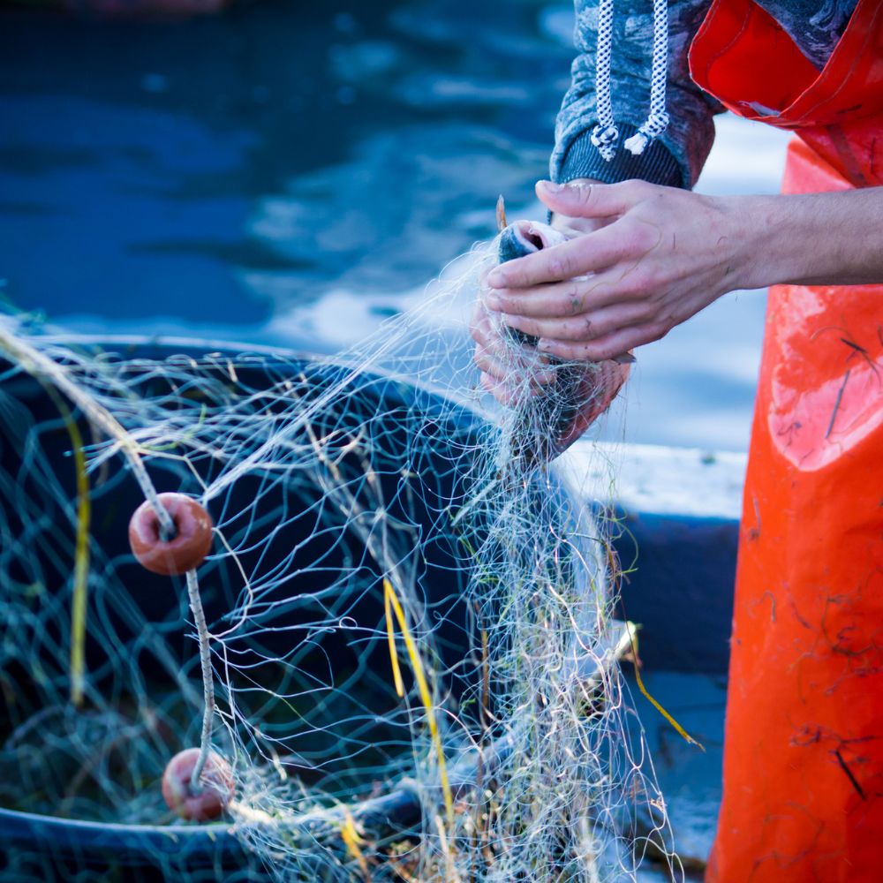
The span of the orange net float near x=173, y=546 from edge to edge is 6 cm.
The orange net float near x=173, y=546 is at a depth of 107 cm.
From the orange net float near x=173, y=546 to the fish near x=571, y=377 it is 32 cm.
